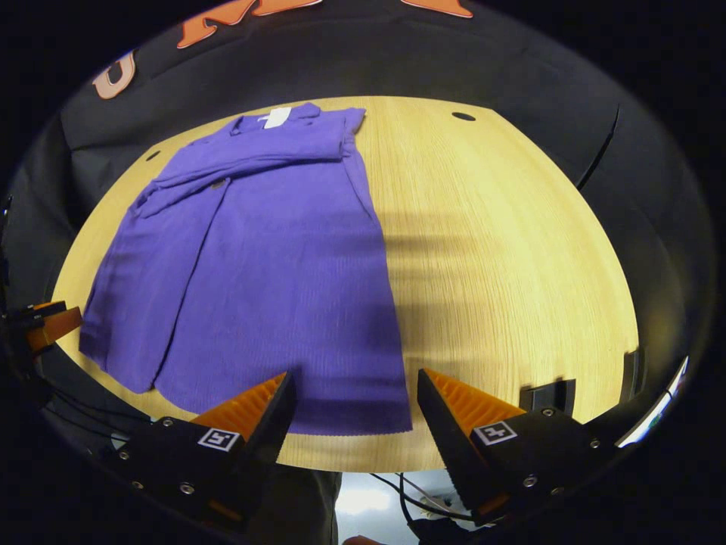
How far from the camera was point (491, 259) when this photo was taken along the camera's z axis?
0.668 feet

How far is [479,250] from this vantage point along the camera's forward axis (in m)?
0.209

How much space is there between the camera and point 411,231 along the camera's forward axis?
0.724 ft

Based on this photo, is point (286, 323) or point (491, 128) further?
point (491, 128)

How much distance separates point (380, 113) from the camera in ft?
1.271

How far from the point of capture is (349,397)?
0.460ft

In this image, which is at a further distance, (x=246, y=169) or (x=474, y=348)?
(x=246, y=169)

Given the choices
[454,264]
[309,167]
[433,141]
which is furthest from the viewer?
[433,141]

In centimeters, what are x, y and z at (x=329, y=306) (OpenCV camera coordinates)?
(-2.4, 2.8, 17.4)

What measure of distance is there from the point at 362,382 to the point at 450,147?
36.9cm

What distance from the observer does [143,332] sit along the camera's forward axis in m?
0.148

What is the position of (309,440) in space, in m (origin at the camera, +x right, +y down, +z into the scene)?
(-0.035, 0.133, 0.129)

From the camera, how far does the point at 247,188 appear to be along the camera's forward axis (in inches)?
9.77

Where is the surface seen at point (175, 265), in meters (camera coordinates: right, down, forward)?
(-0.186, -0.010, 0.189)

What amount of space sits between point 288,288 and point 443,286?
0.406 ft

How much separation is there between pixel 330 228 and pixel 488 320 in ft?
0.531

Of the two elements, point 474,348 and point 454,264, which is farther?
point 454,264

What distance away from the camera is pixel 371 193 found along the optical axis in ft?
0.817

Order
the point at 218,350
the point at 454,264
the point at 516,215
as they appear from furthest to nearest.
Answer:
1. the point at 516,215
2. the point at 454,264
3. the point at 218,350

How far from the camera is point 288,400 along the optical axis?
0.118 metres

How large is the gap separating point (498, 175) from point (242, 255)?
0.336 metres

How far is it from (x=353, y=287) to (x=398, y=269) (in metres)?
0.042

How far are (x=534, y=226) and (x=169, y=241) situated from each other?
41.5 cm
